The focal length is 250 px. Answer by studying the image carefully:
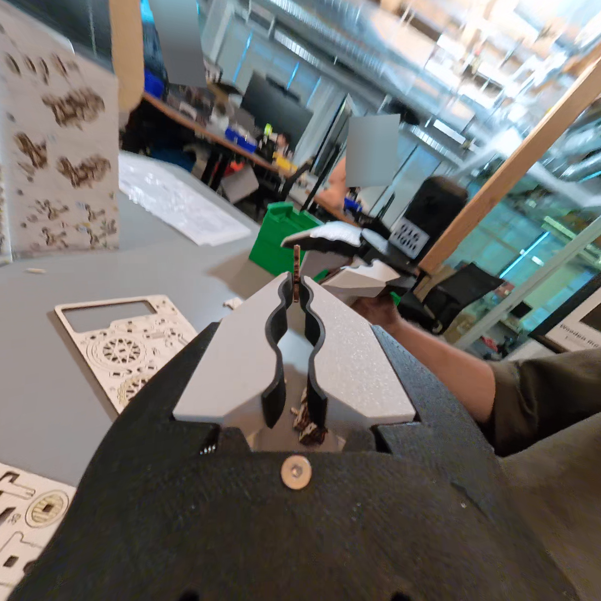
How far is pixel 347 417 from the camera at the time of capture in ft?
0.220

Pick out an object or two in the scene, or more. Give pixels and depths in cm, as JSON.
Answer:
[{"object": "table", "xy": [97, 279], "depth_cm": 23.8}]

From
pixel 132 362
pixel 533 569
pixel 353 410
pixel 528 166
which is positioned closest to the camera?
pixel 533 569

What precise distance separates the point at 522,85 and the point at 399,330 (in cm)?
414.0

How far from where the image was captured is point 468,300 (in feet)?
6.651

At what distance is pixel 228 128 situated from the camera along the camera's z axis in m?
2.596

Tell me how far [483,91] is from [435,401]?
5047 millimetres

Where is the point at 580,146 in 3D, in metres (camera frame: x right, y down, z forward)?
(2.896, -1.590, 2.611)

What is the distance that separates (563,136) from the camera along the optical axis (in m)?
2.749

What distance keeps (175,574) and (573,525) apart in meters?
0.310

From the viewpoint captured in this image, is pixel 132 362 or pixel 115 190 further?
pixel 115 190

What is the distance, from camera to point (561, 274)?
3794mm

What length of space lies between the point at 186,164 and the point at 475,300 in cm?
303.8

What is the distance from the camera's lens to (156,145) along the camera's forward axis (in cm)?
233.4

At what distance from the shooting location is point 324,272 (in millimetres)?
433

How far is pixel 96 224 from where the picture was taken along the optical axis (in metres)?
0.253

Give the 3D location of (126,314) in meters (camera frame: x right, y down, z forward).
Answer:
(-0.156, 0.012, 0.226)

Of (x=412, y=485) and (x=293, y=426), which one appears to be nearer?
(x=412, y=485)
